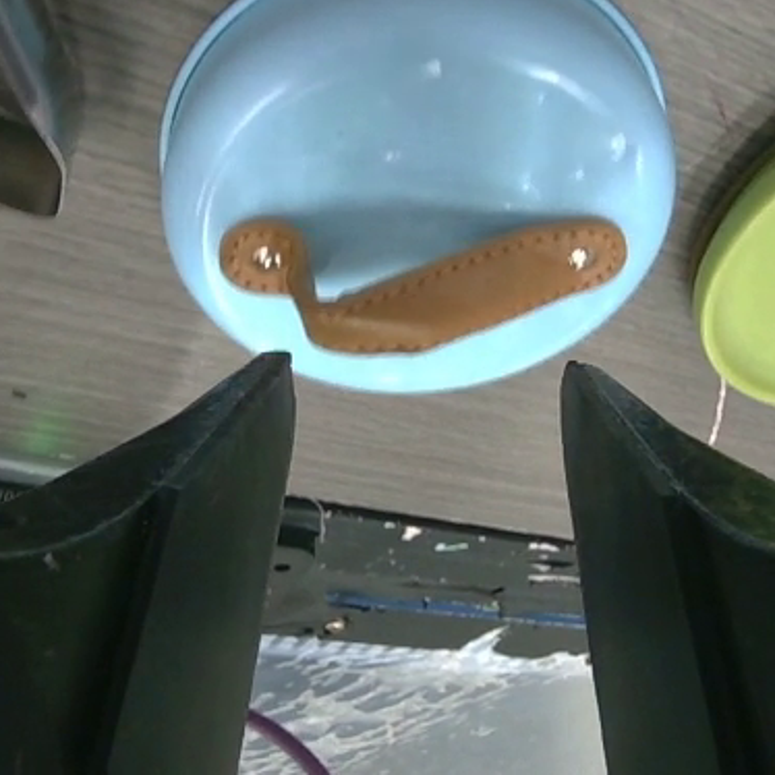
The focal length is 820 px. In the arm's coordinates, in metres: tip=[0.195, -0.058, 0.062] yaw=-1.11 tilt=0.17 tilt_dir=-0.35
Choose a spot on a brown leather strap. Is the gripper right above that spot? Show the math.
Brown leather strap: at (436, 289)
Spot straight below the gripper: (417, 327)
Offset right in the image ≈ 0.005 m
Offset up in the image ≈ 0.005 m
Image right, in the arm's axes = (cos(yaw), sin(yaw)) = (cos(-1.11), sin(-1.11)) = (0.445, -0.896)
Image up, in the arm's axes = (-sin(yaw), cos(yaw)) = (0.896, 0.445)
Move = offset right × image right + offset up × image up = 0.005 × (0.445, -0.896) + 0.005 × (0.896, 0.445) = (0.007, -0.002) m
New position = tip + move = (0.195, -0.058) + (0.007, -0.002) = (0.202, -0.060) m
Length of the move = √(0.007² + (-0.002)²) = 0.007 m
Lined up (within 0.02 m)? 0.007 < 0.02, so yes
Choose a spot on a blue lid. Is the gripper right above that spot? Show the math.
Blue lid: at (415, 154)
Spot straight below the gripper: (417, 327)
Offset right in the image ≈ 0.002 m
Offset up in the image ≈ 0.029 m
Image right, in the arm's axes = (cos(yaw), sin(yaw)) = (cos(-1.11), sin(-1.11)) = (0.445, -0.896)
Image up, in the arm's axes = (-sin(yaw), cos(yaw)) = (0.896, 0.445)
Move = offset right × image right + offset up × image up = 0.002 × (0.445, -0.896) + 0.029 × (0.896, 0.445) = (0.027, 0.011) m
New position = tip + move = (0.195, -0.058) + (0.027, 0.011) = (0.222, -0.047) m
Length of the move = √(0.027² + 0.011²) = 0.029 m
Lined up (within 0.02 m)? 0.029 ≥ 0.02, so no
